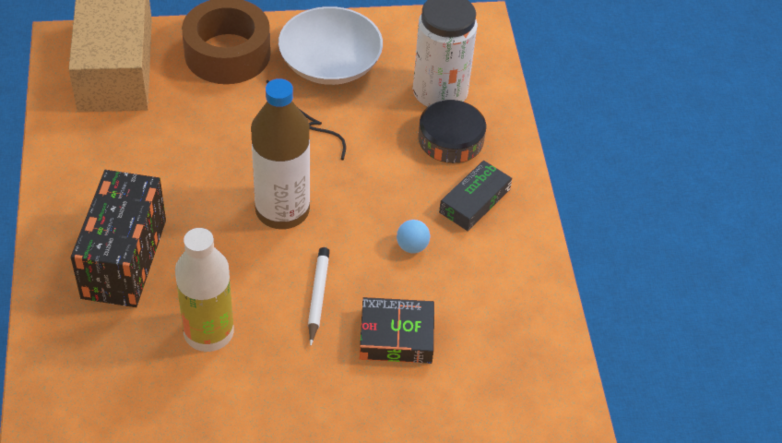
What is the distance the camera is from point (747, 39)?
10.425 feet

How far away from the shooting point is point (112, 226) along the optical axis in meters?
1.444

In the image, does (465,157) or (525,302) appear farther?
(465,157)

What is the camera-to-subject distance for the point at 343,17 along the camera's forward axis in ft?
5.752

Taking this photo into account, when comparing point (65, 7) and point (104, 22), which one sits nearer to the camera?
point (104, 22)

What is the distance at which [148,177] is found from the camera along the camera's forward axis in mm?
1491

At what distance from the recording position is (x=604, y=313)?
2.642 m

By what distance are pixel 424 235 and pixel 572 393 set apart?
0.253m

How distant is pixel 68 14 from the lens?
3.117 meters

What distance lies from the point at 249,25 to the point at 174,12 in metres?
1.467

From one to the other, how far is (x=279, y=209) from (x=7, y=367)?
35.5cm

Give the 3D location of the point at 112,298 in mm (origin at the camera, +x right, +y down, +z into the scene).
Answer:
(-317, 87, 1467)

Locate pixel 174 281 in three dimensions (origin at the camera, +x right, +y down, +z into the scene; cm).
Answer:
(-25.1, 6.9, 150.1)

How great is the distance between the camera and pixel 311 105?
168.6 cm

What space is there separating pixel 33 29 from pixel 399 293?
65.1cm

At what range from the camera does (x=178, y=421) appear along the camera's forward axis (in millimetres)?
1386

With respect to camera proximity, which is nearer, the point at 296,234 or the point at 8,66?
the point at 296,234

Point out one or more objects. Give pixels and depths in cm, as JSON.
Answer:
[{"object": "can", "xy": [452, 131], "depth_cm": 162.2}, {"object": "box", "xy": [111, 54], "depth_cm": 161.7}]
